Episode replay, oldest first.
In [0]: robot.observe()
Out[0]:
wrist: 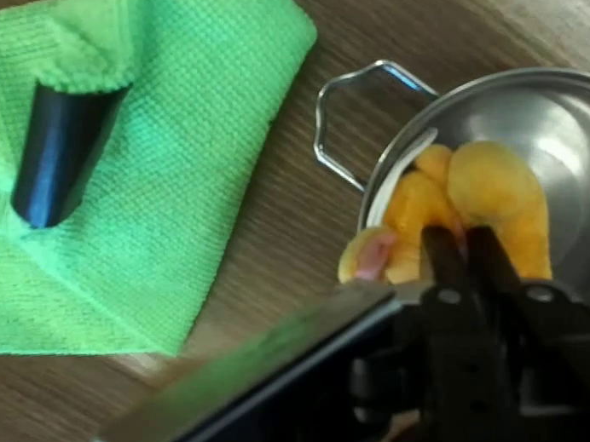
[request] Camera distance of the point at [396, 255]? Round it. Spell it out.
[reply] Sixteen centimetres
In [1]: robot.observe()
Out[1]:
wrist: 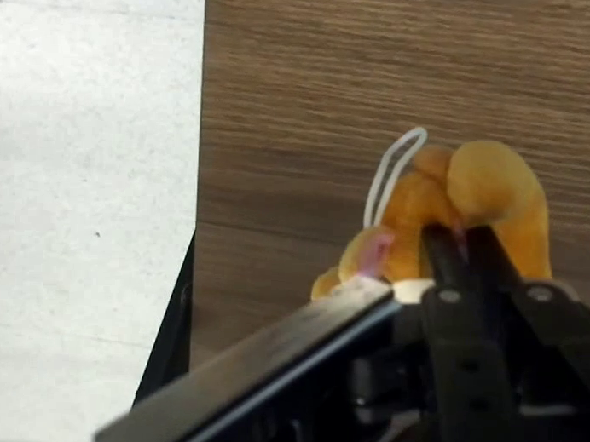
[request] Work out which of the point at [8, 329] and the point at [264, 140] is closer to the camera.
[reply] The point at [264, 140]
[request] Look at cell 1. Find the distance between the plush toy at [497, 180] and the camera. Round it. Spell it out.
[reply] Sixteen centimetres
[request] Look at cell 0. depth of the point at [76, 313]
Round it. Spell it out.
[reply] Twenty-four centimetres
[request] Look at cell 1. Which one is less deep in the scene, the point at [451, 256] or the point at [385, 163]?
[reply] The point at [451, 256]
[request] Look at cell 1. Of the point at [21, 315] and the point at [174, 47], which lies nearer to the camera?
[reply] The point at [174, 47]
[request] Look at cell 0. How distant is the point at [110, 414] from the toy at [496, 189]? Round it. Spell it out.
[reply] Eighteen centimetres
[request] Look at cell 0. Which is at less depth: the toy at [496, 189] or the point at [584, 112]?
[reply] The toy at [496, 189]
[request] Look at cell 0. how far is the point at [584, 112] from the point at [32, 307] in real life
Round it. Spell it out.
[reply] Twenty centimetres
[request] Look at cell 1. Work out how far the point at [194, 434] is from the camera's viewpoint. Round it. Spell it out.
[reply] Nine centimetres
